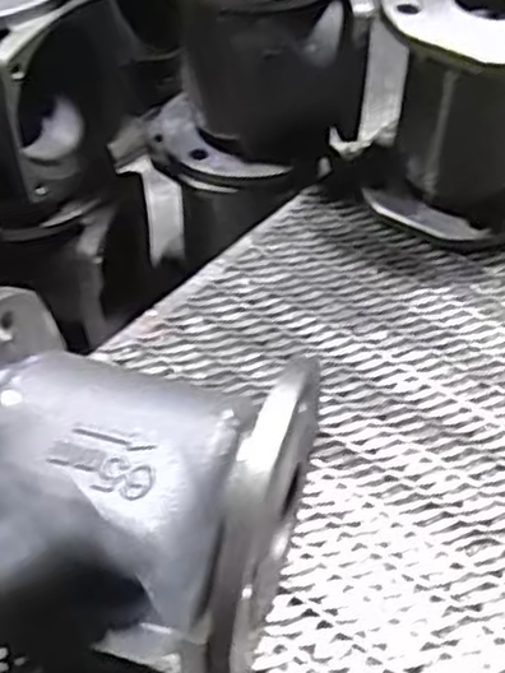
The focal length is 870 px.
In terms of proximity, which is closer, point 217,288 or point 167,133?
point 217,288

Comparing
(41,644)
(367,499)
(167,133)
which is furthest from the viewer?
(167,133)

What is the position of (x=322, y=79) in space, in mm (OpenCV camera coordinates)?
(64, -236, 786)

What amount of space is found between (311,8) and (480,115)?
0.169 m

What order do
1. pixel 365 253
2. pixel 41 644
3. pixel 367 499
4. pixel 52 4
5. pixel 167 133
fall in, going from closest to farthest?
pixel 41 644
pixel 367 499
pixel 52 4
pixel 365 253
pixel 167 133

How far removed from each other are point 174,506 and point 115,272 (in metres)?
0.545

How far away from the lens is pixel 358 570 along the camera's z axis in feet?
1.897

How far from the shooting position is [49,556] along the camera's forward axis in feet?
0.898

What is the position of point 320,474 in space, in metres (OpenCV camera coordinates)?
(0.049, 0.099, 0.624)

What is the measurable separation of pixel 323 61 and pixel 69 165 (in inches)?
9.91

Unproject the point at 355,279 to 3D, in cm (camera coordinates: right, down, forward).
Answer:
(9.1, -5.0, 75.9)

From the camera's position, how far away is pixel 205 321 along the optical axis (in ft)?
2.391

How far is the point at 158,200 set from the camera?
112.8 cm

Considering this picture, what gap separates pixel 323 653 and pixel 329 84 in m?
0.497

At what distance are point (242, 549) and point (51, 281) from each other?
0.459 m

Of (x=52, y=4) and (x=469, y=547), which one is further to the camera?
(x=52, y=4)

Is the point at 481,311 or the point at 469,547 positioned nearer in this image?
the point at 469,547

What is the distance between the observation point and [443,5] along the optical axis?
0.680m

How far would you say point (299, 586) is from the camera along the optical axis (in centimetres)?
56.8

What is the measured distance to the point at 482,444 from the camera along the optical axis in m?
0.644

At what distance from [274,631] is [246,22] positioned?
0.492m

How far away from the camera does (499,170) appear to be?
76.2cm

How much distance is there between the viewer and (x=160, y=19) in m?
1.283
